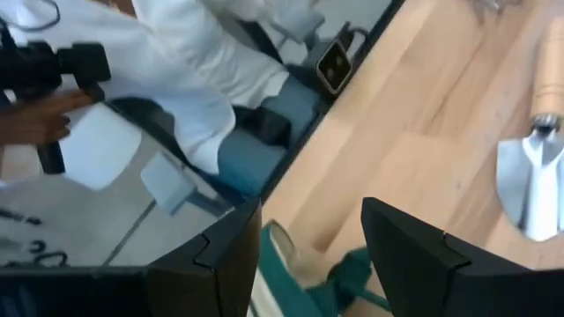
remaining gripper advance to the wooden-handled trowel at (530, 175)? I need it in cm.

7.5 cm more.

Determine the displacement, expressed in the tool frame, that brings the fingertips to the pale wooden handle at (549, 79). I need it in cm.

In the end effector's own frame, reaching the pale wooden handle at (549, 79) takes a move of 17.5 cm to the right, 3.9 cm up and 11.2 cm forward.

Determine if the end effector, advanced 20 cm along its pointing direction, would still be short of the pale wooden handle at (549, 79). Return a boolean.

False

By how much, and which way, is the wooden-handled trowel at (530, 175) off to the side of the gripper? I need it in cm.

For the wooden-handled trowel at (530, 175): 14.9 cm to the right.

